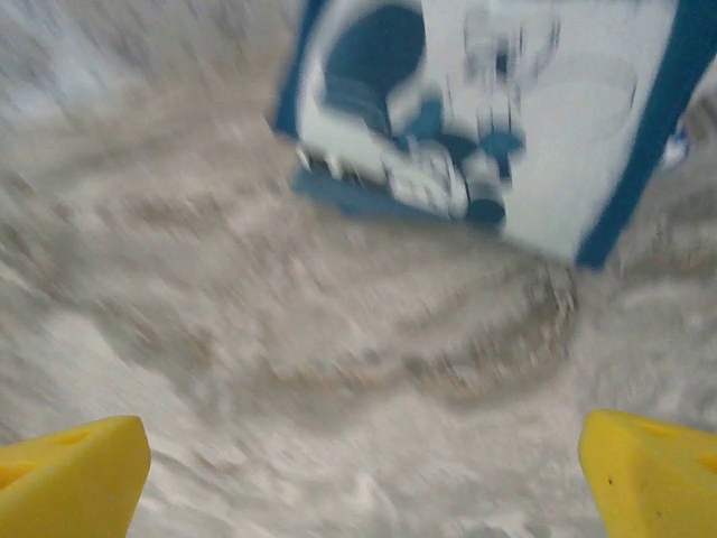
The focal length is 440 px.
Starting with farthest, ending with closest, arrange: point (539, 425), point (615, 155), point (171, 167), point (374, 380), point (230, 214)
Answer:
point (171, 167) → point (230, 214) → point (374, 380) → point (539, 425) → point (615, 155)

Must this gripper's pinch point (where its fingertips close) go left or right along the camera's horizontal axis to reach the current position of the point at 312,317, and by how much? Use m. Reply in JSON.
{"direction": "left", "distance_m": 0.035}

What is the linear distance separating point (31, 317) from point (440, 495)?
36.3 cm

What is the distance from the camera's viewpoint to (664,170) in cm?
30.4

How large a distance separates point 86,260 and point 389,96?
1.018ft

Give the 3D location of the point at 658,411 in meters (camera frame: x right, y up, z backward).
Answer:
(0.165, -0.079, -0.239)

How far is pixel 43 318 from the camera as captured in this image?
37.0cm

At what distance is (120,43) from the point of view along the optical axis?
1.529 ft

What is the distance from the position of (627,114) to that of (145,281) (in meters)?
0.36

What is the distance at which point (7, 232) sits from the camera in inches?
17.01

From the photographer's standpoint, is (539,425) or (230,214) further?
(230,214)

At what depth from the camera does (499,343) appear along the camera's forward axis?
27.5cm

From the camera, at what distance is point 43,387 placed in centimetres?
33.7

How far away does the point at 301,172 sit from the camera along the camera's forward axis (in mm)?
316

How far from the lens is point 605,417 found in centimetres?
8.6

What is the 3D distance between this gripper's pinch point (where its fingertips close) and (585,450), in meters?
0.05

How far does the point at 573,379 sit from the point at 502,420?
0.159 ft

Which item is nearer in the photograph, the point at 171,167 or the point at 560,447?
the point at 560,447

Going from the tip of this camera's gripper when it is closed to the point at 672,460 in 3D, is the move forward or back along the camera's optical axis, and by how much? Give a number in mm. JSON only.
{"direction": "back", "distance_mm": 25}

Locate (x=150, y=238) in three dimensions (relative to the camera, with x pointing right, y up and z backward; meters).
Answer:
(-0.185, 0.028, -0.385)

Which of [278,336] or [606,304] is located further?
[278,336]

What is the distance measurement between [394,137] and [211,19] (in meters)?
0.32

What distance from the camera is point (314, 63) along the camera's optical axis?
0.26 meters

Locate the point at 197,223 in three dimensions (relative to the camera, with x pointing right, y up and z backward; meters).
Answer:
(-0.141, 0.040, -0.380)

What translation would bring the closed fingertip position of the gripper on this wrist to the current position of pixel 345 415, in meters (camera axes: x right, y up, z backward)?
(-0.010, -0.057, -0.183)

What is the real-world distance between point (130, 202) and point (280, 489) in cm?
30.0

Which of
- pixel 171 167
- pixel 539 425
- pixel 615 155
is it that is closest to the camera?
pixel 615 155
